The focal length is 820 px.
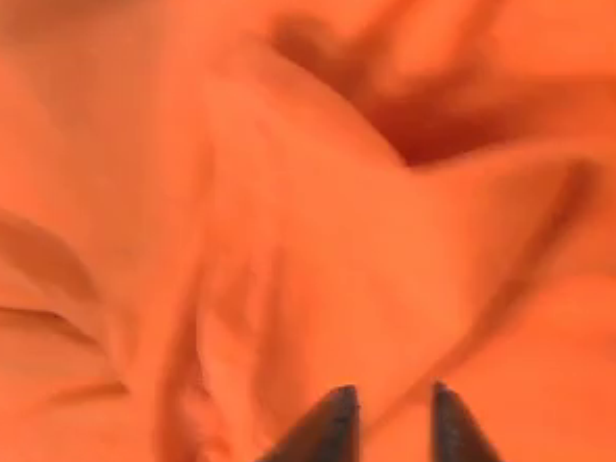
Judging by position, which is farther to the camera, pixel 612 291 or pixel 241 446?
pixel 241 446

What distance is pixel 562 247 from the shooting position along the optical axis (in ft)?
0.577

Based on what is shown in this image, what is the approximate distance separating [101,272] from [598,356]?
151 millimetres

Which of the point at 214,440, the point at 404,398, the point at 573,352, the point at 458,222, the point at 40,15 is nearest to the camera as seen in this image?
the point at 458,222

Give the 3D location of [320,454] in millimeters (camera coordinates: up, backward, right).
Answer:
(-30, -107, 2)

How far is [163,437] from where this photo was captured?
226 mm

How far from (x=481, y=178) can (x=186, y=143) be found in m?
0.090

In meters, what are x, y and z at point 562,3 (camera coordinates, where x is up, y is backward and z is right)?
(0.044, -0.158, 0.049)

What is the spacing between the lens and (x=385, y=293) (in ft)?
0.604

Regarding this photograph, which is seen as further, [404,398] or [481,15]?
[404,398]

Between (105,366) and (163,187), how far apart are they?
8.1 centimetres

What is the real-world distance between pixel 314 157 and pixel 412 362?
0.057m

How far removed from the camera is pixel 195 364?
0.225 metres

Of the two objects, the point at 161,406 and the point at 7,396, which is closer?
the point at 161,406

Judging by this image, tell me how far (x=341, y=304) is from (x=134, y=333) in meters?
0.076

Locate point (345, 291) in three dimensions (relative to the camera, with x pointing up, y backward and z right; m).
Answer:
(-0.014, -0.192, 0.009)

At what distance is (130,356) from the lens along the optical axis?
0.795ft

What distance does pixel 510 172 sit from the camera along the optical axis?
0.152 m

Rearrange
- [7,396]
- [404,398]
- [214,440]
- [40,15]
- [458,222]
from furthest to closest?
1. [7,396]
2. [40,15]
3. [214,440]
4. [404,398]
5. [458,222]

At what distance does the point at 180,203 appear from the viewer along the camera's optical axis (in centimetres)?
22.0

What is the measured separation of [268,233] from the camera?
0.198m

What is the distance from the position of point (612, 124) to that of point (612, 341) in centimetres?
4.9

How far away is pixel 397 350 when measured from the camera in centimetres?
19.1
